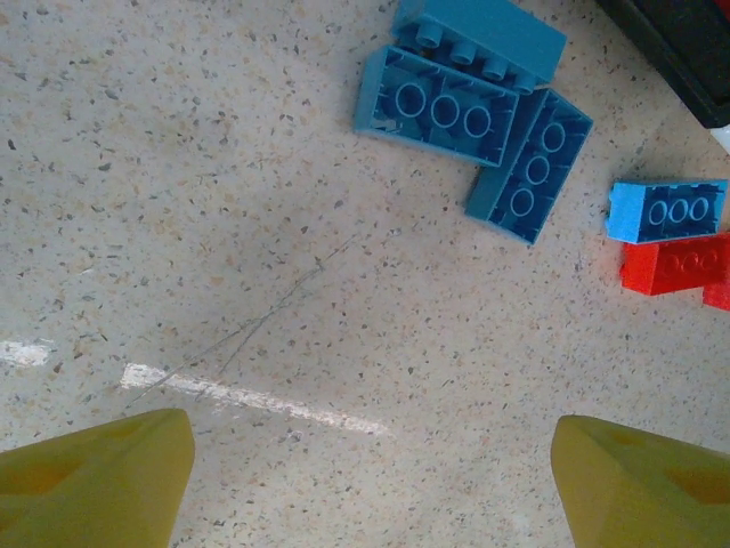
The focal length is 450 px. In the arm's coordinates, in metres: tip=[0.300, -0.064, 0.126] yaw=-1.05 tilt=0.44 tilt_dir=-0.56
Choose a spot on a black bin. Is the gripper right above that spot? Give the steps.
Black bin: at (686, 47)
Spot straight below the gripper: (273, 286)
Gap right in the image ≈ 0.180 m
Gap up in the image ≈ 0.101 m
Image right, in the arm's axes = (cos(yaw), sin(yaw)) = (cos(-1.05), sin(-1.05)) = (0.498, -0.867)
Image up, in the arm's axes = (-sin(yaw), cos(yaw)) = (0.867, 0.498)
Move = gap right · image right + gap up · image up = 0.180 · (0.498, -0.867) + 0.101 · (0.867, 0.498) = (0.177, -0.106) m
Goal = tip + move = (0.300, -0.064) + (0.177, -0.106) = (0.477, -0.170) m
Distance to move = √(0.177² + (-0.106)²) = 0.206 m
Lined up (within 0.02 m)? 0.206 ≥ 0.02, so no
